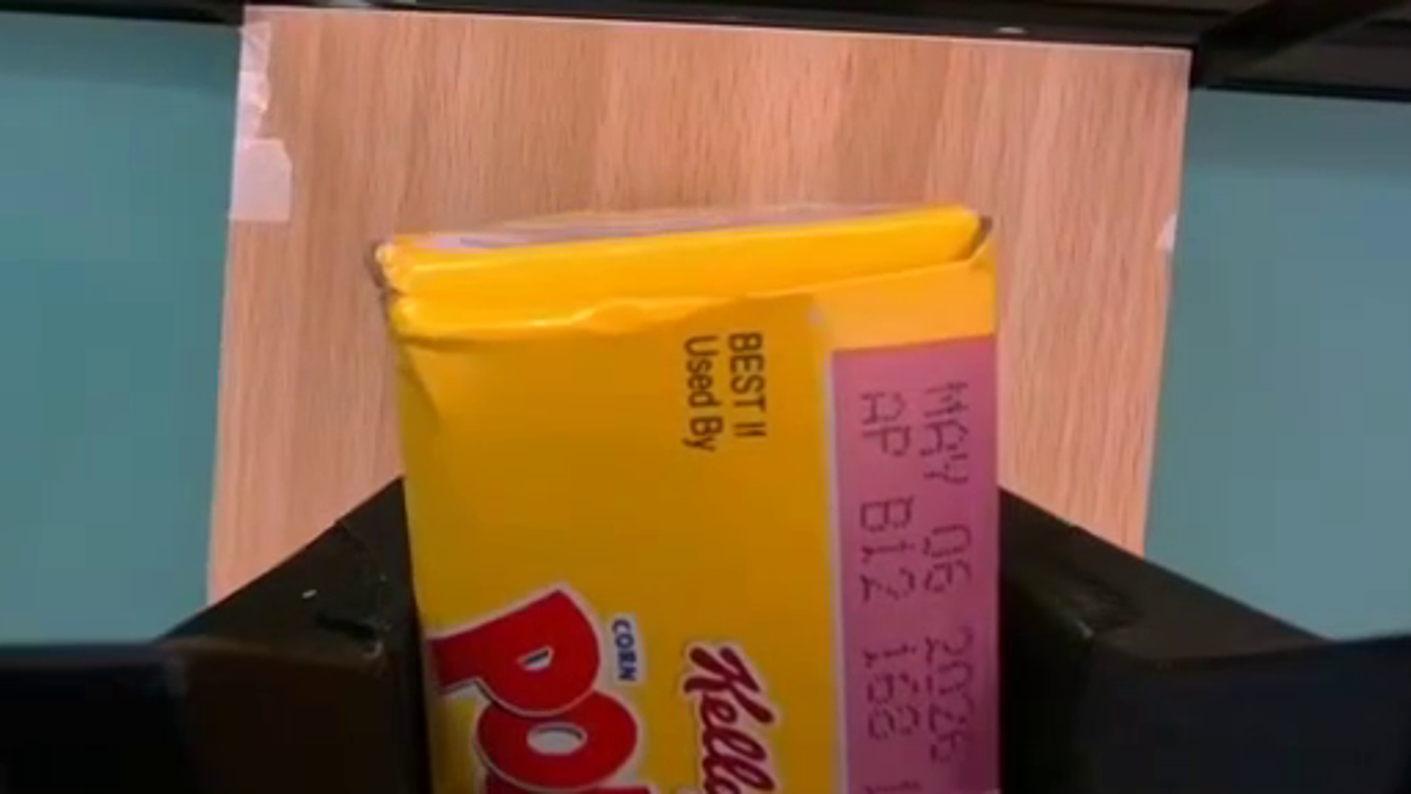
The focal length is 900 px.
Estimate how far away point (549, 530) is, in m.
0.059
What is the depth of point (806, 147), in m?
0.179
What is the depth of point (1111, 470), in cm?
17.5
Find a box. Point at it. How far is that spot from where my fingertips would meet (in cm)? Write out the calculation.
Where the fingertips would meet: at (701, 469), depth ~ 10.9 cm
Box: at (698, 384), depth ~ 5.8 cm
Forward = object depth - fingertip depth = 5.8 - 10.9 = -5.1 cm
Right of the fingertips ~ -0.5 cm
Down from the fingertips ~ -1.4 cm
Distance = sqrt(forward**2 + right**2 + down**2) = sqrt((-5.1)**2 + (-0.5)**2 + (-1.4)**2) = 5.3 cm
